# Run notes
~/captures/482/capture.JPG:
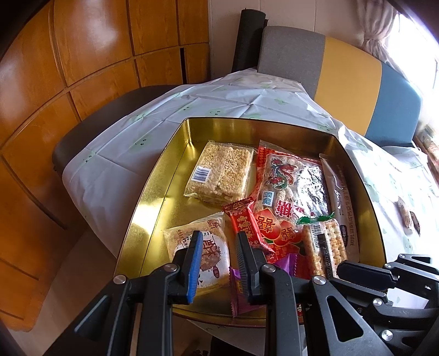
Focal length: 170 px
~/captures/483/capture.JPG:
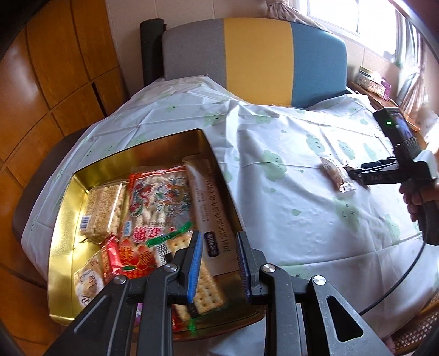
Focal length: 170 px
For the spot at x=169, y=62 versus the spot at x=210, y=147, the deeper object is the spot at x=169, y=62.
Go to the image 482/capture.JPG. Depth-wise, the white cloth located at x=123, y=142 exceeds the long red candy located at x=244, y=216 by 15.2 centimeters.
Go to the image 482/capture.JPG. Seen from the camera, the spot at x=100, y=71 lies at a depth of 46.5 centimeters.
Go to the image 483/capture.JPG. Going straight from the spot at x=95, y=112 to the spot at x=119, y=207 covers 105.1 centimeters.
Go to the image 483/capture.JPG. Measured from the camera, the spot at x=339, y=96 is 69.5 centimeters away.
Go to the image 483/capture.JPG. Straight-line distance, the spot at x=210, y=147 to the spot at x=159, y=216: 11.7 centimeters.
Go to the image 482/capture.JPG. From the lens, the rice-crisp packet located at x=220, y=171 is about 22.4 centimeters away.
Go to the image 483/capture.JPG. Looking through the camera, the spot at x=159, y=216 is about 20.5 centimeters away.
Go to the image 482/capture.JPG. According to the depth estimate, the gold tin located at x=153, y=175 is 19.2 centimeters from the camera.
